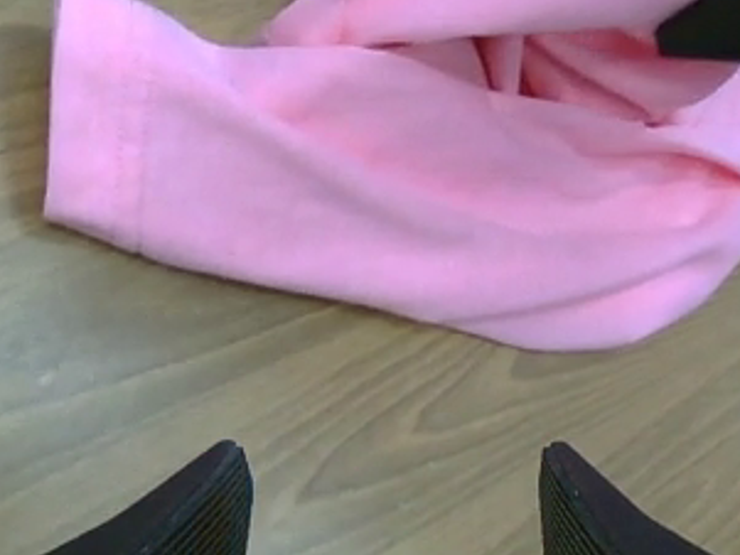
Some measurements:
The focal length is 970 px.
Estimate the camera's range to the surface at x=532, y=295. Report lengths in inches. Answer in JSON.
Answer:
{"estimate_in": 12.0}
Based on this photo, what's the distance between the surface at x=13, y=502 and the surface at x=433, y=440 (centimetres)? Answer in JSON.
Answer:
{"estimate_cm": 12.2}
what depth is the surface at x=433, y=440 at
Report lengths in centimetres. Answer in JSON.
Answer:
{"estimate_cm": 28.8}
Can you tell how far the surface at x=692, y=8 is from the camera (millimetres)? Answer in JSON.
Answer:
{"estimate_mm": 275}
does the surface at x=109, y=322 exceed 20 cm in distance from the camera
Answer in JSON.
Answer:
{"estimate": true}
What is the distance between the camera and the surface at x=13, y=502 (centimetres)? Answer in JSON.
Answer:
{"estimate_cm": 21.7}
